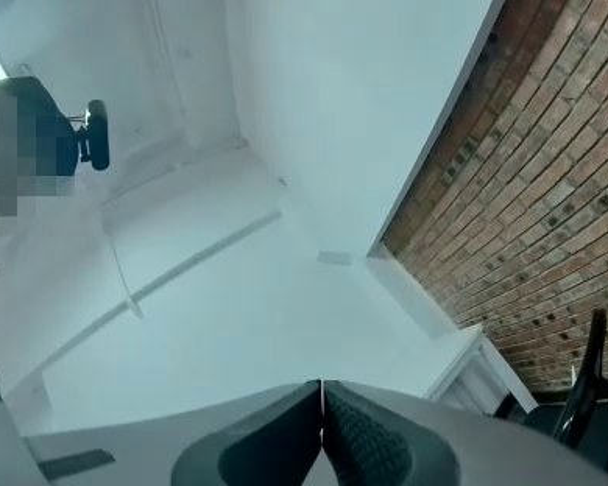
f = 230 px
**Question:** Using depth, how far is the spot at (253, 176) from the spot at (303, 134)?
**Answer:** 0.73 meters.

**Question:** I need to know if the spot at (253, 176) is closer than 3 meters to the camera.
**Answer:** Yep.

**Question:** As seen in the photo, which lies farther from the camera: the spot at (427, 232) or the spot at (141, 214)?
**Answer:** The spot at (141, 214).

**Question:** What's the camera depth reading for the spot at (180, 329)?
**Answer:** 1.29 meters.

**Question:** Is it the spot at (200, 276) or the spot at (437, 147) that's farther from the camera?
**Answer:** The spot at (200, 276).

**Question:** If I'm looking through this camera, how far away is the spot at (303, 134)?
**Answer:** 1.33 meters.

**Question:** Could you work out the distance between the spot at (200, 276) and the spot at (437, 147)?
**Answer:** 1.50 meters.

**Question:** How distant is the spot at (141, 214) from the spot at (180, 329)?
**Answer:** 1.02 meters.

